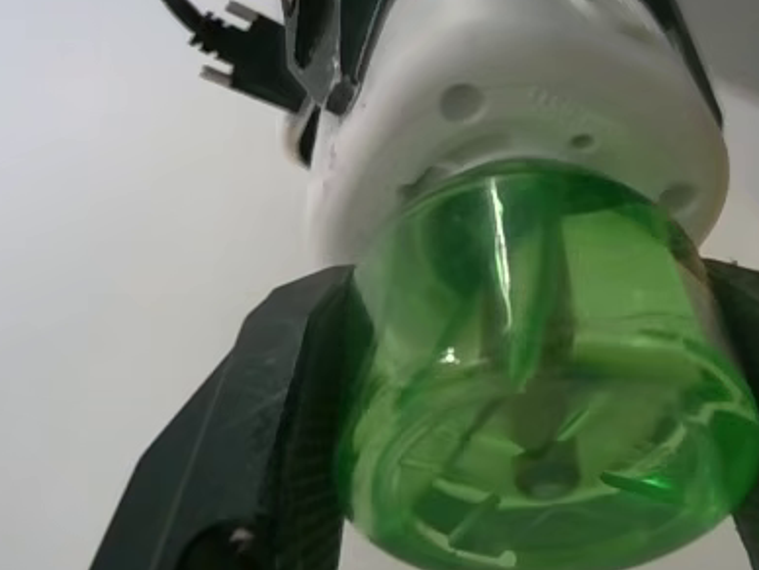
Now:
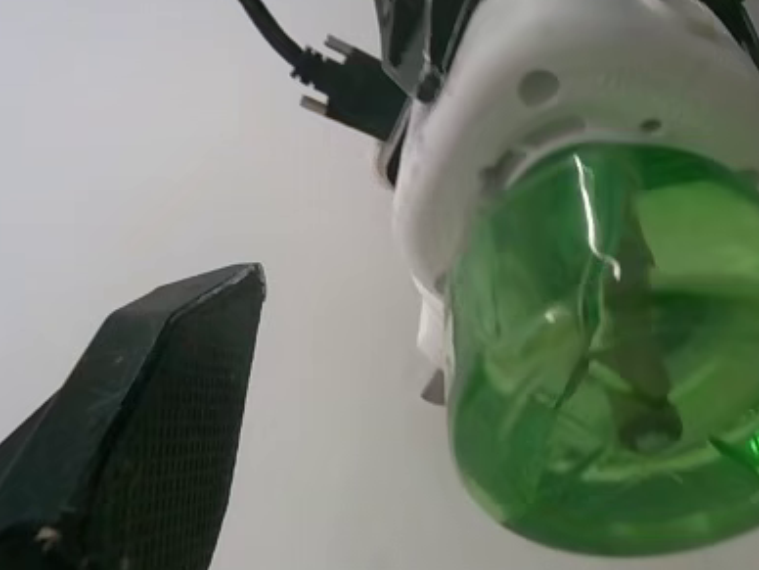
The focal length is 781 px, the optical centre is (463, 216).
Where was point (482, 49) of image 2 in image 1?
moved
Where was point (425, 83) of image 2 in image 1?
moved
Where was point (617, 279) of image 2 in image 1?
moved
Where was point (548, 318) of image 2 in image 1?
moved
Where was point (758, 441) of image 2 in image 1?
moved
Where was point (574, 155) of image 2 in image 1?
moved
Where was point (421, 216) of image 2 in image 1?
moved
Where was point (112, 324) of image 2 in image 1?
on the gripper
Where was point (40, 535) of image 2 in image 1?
on the gripper
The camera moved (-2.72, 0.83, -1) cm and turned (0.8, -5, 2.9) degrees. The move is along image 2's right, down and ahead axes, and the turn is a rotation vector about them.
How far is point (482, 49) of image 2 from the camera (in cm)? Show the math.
Same point in image 1: it moved, so can't triangulate
Depth ≈ 10.6 cm
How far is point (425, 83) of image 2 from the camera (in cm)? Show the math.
Same point in image 1: it moved, so can't triangulate
Depth ≈ 11.9 cm
